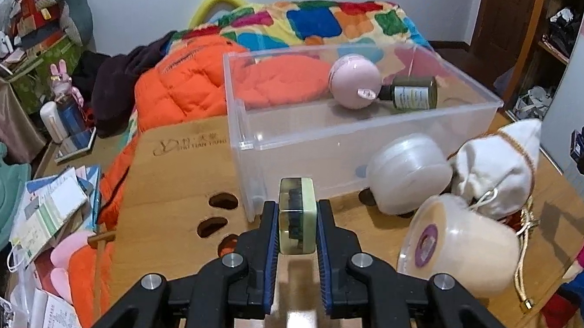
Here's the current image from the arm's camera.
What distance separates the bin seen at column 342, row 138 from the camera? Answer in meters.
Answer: 0.18
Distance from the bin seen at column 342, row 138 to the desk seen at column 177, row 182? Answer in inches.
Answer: 6
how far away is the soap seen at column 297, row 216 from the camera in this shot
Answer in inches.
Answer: 4
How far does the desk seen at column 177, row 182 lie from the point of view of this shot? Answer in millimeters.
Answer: 235
